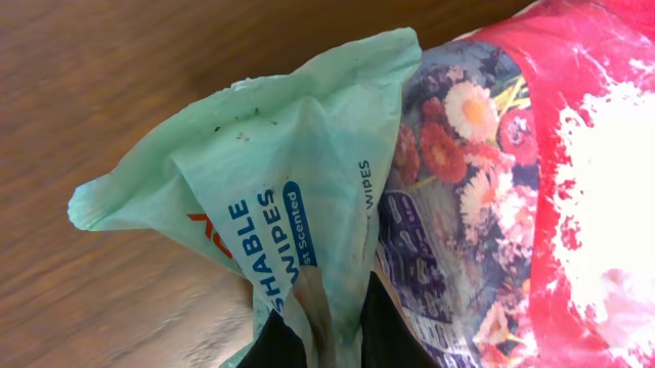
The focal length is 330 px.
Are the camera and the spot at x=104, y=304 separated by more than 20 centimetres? no
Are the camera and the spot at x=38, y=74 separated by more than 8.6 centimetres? yes
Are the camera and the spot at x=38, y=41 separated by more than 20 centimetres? no
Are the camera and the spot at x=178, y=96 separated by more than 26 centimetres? no
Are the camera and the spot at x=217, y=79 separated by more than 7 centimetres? yes
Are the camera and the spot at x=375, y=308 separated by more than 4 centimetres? yes
